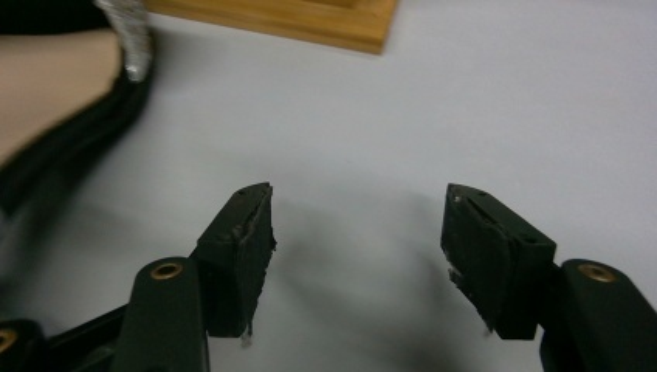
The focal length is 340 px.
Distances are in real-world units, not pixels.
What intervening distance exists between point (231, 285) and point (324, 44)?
14.1 cm

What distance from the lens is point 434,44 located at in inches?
6.81

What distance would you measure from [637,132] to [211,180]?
7.04 inches

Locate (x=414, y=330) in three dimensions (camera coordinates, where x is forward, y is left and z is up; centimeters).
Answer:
(10.3, -2.6, -4.4)

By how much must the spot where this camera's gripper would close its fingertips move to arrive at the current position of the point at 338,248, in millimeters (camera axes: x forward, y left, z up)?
(4, 5, -15)

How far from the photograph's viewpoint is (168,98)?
0.15 metres

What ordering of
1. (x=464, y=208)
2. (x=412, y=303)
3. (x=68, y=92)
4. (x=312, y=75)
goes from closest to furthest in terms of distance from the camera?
(x=464, y=208), (x=412, y=303), (x=68, y=92), (x=312, y=75)

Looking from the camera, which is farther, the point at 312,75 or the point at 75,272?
the point at 312,75

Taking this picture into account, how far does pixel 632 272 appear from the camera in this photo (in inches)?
4.41

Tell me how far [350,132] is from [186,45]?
10.2 cm

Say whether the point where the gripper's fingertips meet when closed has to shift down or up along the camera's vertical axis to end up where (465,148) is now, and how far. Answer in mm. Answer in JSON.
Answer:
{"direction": "up", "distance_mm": 22}

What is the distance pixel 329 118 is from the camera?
0.15 m

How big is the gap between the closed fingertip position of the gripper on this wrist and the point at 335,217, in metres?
0.01

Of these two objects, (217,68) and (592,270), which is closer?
(592,270)

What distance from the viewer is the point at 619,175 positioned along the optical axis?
13.1 centimetres

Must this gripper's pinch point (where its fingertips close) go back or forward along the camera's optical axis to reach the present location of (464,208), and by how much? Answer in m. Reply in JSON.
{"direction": "back", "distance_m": 0.029}

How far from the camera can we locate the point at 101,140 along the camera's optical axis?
14.1cm

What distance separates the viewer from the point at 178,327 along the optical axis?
2.04 inches

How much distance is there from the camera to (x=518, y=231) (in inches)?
2.70

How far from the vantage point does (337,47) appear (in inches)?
6.75

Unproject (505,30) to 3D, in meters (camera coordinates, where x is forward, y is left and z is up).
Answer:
(0.179, -0.095, 0.083)

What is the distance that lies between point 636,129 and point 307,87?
144 millimetres

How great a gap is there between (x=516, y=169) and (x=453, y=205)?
0.205 feet

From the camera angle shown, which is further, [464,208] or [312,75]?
[312,75]

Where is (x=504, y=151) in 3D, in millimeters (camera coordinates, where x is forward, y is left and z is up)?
(138, -72, 14)

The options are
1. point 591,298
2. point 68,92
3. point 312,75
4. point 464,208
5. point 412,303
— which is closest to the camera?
point 591,298

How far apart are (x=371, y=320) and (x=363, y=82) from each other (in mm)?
105
